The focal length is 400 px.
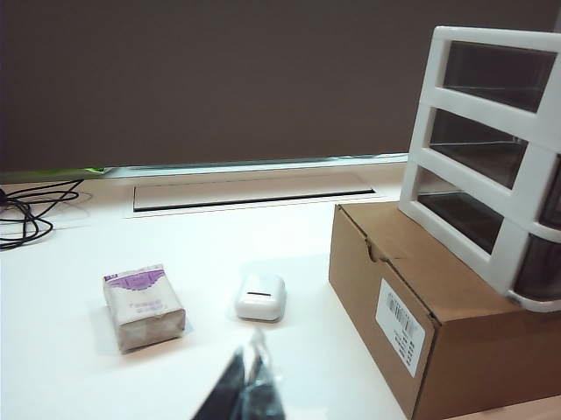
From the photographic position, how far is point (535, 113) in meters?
0.23

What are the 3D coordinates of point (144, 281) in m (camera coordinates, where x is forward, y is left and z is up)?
(0.341, 0.123, -0.060)

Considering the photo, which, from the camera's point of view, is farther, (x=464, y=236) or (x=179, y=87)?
(x=179, y=87)

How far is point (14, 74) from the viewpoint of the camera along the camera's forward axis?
0.52m

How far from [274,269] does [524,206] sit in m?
0.25

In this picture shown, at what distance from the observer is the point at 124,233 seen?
0.48 meters

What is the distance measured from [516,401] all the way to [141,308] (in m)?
0.29

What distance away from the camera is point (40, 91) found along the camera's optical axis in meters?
0.54

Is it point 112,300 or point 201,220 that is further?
point 201,220

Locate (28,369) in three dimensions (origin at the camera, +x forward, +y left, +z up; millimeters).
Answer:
(292, 190, -116)

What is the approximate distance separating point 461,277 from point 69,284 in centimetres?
34.7

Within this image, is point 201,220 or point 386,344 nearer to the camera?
point 386,344

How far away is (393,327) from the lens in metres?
0.28

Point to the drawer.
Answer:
(491, 149)

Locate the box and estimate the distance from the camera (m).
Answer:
[411, 297], 0.258 m

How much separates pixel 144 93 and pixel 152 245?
0.805 ft

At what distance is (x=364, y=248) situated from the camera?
1.060 feet

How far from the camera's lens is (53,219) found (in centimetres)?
50.0

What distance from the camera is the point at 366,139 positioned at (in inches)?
28.12
